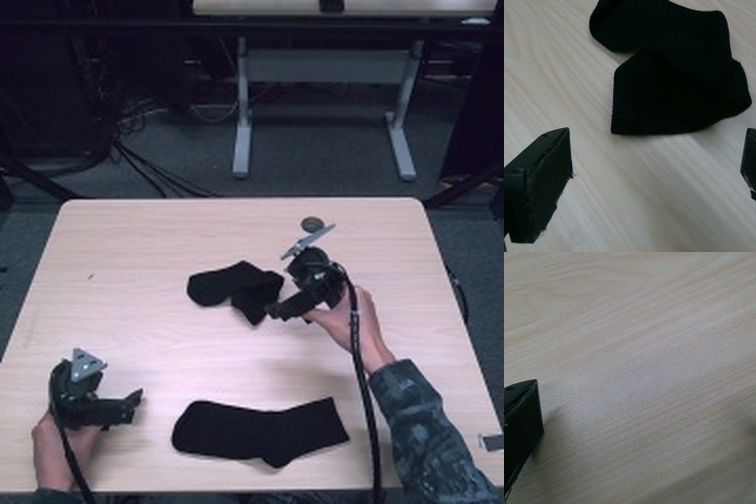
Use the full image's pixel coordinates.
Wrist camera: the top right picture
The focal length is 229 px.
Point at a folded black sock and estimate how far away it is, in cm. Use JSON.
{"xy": [677, 74], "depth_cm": 19.3}
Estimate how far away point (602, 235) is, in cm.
16.5
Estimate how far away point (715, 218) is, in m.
0.16
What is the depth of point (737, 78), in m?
0.19
